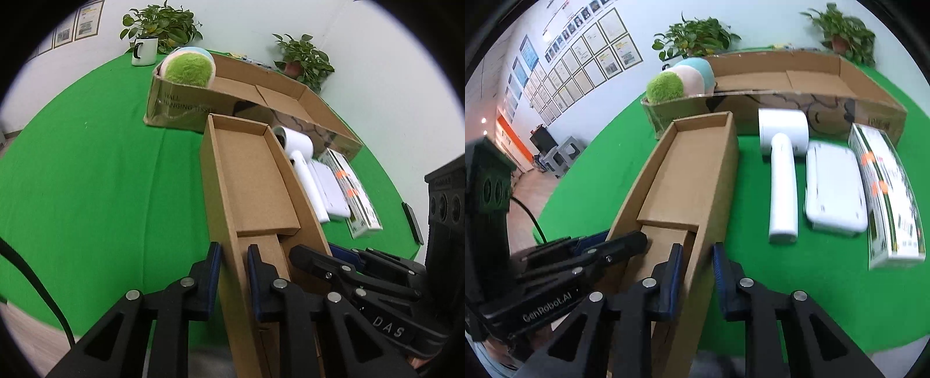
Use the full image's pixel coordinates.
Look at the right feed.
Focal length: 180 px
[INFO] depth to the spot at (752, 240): 6.3 inches
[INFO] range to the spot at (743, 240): 6.4 inches
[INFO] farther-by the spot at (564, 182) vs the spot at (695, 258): 11.8 inches
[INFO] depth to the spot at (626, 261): 5.5 inches
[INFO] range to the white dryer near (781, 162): 6.2 inches
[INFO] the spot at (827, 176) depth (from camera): 5.5 inches
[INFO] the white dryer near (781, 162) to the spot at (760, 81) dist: 13.8 inches
